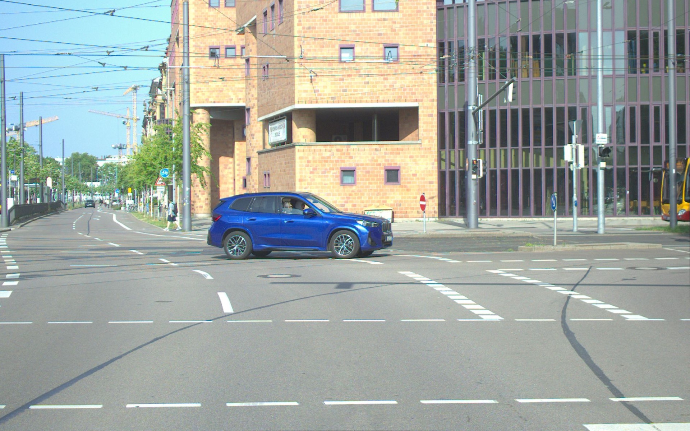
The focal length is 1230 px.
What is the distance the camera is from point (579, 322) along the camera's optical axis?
15123mm

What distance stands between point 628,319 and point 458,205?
170 ft

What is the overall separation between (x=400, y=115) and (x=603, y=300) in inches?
2273

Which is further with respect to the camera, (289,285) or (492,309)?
(289,285)

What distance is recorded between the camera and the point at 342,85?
67.1 meters

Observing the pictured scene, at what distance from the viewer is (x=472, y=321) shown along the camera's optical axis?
50.0 ft

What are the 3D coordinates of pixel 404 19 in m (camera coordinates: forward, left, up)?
(66.81, -3.38, 10.31)

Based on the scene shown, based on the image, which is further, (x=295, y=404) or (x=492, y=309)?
(x=492, y=309)

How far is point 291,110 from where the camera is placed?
7086 centimetres

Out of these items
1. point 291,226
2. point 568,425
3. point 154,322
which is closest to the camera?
point 568,425

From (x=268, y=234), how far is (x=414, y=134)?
40297 millimetres

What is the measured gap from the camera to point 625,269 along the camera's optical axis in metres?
24.4

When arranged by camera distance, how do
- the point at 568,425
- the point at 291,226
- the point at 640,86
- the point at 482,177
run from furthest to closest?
the point at 640,86 → the point at 482,177 → the point at 291,226 → the point at 568,425

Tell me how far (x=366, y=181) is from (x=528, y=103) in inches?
382

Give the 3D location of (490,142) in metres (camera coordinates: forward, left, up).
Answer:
(58.78, -7.05, 3.28)

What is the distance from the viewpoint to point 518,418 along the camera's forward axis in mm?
8500

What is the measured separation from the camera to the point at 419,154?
66.8 metres

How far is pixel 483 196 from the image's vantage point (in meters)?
58.8

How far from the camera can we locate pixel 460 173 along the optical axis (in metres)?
67.1

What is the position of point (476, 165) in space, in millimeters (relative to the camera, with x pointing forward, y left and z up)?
(66391, -7219, 2433)

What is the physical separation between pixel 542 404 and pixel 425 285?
1136 centimetres

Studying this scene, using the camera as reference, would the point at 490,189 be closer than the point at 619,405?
No

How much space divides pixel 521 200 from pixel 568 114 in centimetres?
510
